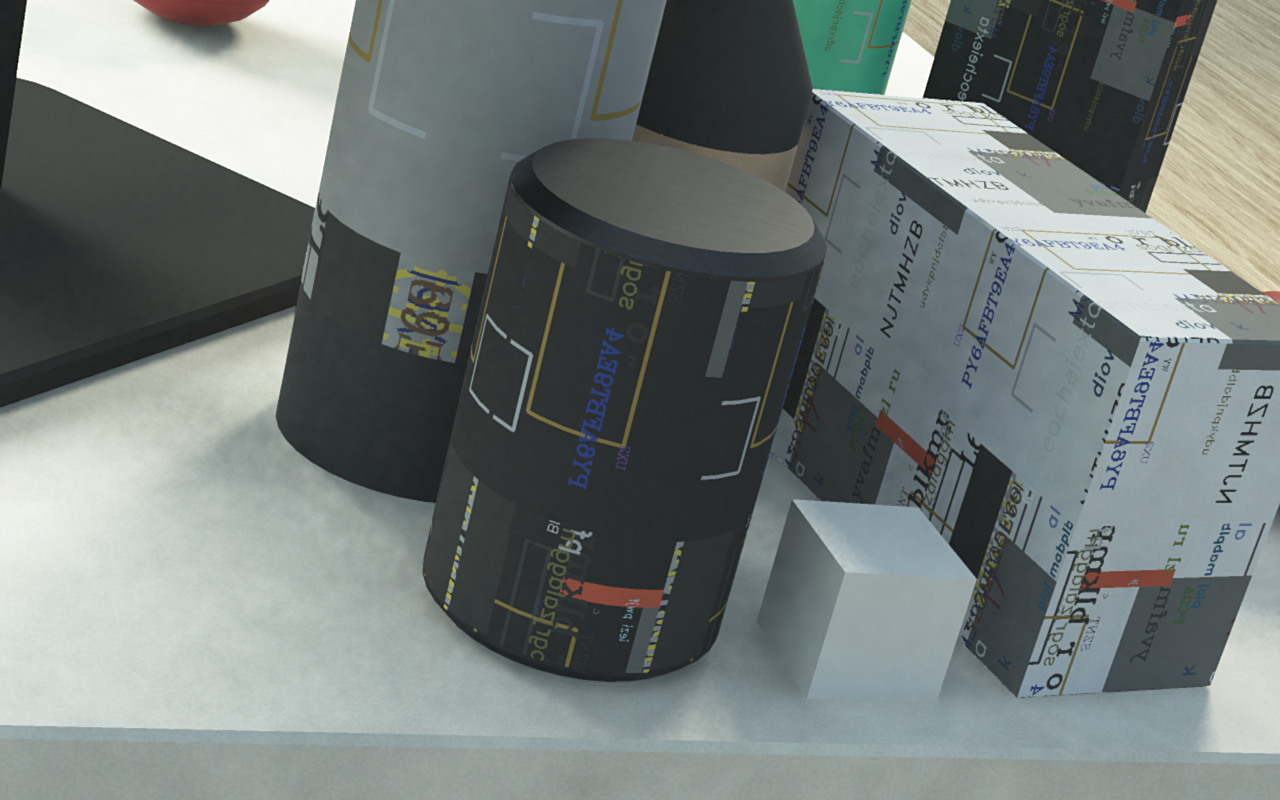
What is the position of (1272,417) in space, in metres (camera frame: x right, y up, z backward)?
(0.156, -0.004, -0.613)

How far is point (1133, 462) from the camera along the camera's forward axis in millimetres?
599

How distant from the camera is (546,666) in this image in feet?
1.883

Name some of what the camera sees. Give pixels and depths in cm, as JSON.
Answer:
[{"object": "can", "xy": [619, 406], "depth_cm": 54.6}, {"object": "box", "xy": [1034, 391], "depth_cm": 61.5}]

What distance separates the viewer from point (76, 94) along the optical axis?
858 millimetres

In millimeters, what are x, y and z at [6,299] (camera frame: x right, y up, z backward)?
(-170, 27, -670)

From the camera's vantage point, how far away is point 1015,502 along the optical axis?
0.621m

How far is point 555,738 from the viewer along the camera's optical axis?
554 millimetres

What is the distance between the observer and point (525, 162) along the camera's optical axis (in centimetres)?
56.5

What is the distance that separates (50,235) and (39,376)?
0.088m

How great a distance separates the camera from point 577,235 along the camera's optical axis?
0.537 meters

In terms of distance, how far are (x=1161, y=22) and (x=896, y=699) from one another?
392 millimetres

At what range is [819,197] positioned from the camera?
0.700 metres

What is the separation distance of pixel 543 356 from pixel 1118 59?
438mm

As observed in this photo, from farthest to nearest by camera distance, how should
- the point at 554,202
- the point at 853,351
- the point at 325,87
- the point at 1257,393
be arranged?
the point at 325,87
the point at 853,351
the point at 1257,393
the point at 554,202

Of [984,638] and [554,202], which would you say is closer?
[554,202]
